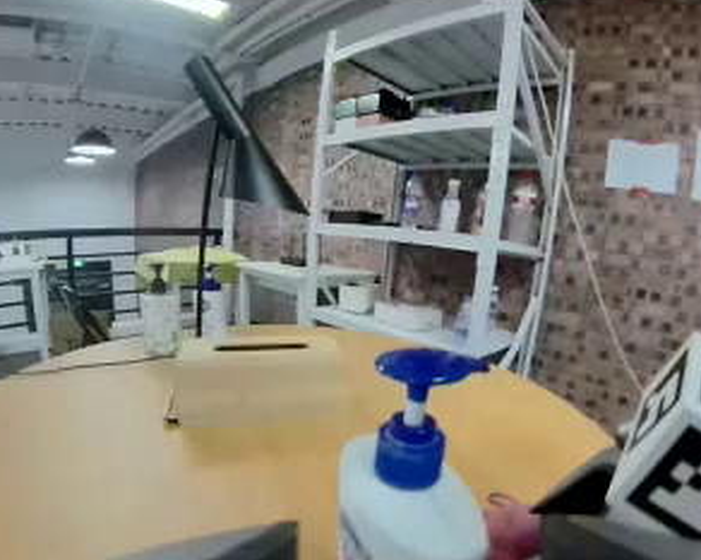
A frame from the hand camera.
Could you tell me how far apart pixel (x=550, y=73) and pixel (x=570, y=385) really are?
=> About 1.40 meters.
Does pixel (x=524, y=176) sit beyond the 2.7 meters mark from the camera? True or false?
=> False.
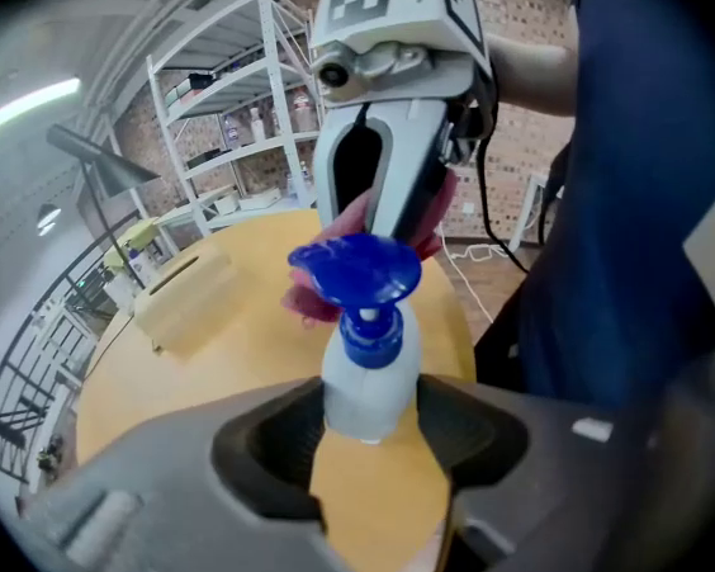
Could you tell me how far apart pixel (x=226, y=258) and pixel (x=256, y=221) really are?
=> About 0.38 meters.
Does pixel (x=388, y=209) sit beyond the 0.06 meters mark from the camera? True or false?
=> True.
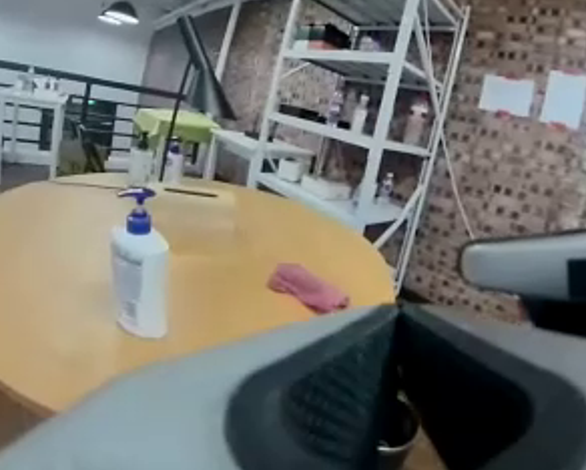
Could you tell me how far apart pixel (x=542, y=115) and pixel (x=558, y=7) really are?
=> About 0.64 meters.
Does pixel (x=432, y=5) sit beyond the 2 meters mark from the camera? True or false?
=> False.
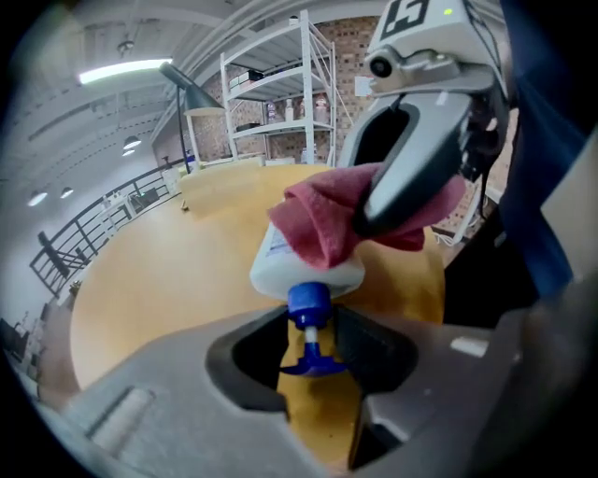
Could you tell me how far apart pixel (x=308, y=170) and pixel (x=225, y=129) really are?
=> About 2.43 meters.
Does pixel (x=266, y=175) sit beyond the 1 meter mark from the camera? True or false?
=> False.
